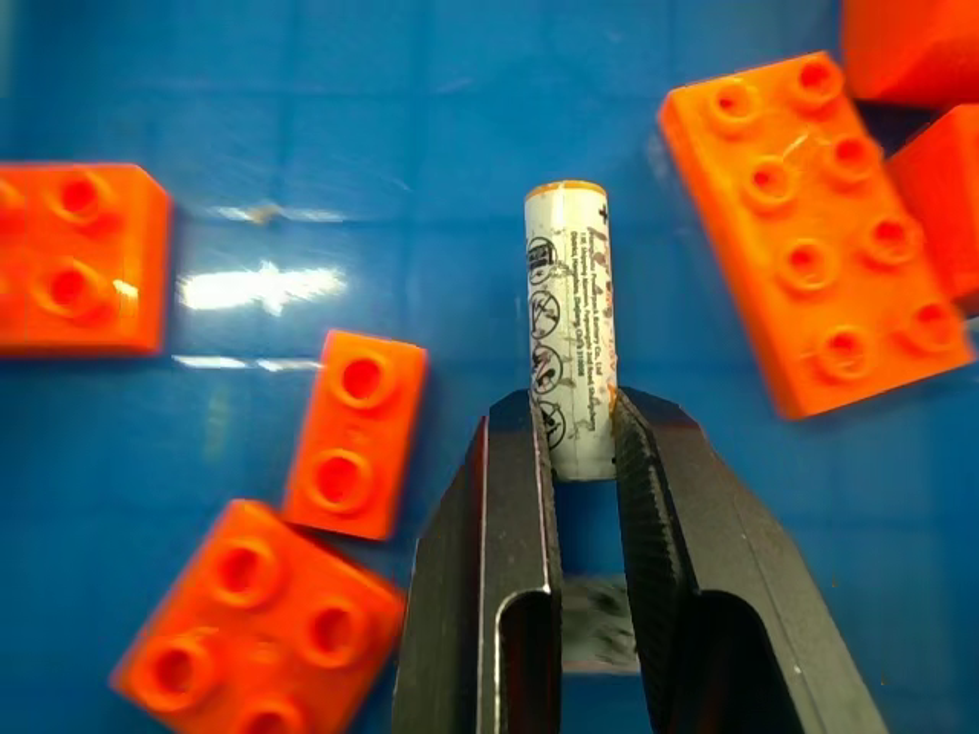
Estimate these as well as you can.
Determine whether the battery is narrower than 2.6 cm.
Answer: Yes
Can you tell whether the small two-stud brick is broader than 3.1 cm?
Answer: No
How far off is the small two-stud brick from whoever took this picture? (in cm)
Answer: 9
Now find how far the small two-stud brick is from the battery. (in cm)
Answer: 4
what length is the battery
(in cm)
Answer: 5
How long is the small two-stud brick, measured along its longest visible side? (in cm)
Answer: 3
